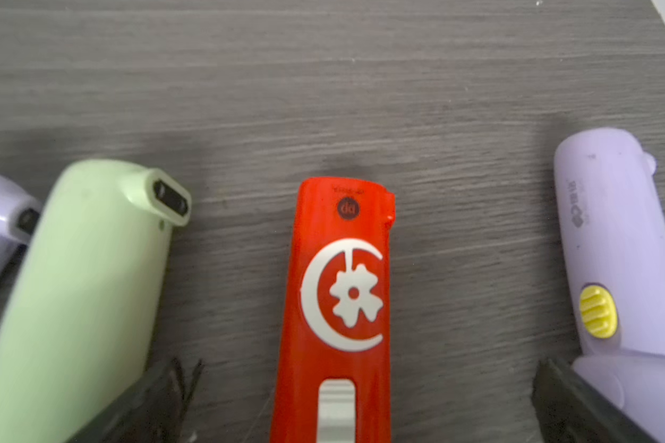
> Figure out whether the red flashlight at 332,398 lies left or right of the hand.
Left!
